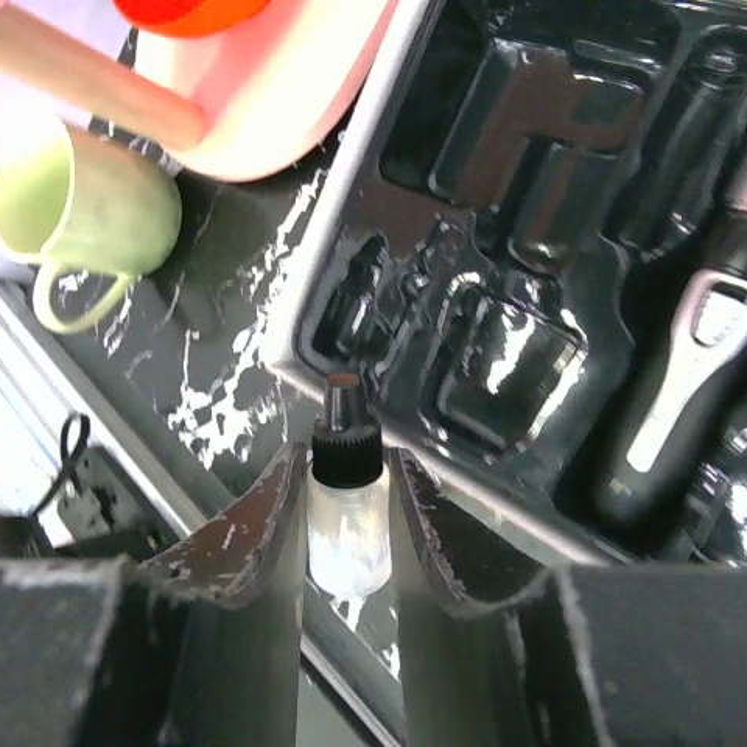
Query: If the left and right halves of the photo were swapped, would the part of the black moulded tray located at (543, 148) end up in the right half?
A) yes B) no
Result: B) no
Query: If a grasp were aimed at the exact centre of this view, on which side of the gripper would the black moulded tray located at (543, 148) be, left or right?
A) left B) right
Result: B) right
